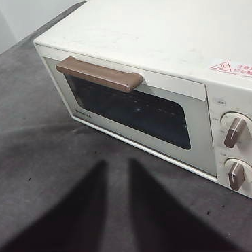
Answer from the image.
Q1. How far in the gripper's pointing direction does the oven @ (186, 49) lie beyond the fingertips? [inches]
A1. Roughly 9.4 in.

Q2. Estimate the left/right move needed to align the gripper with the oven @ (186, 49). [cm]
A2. Right 7.8 cm.

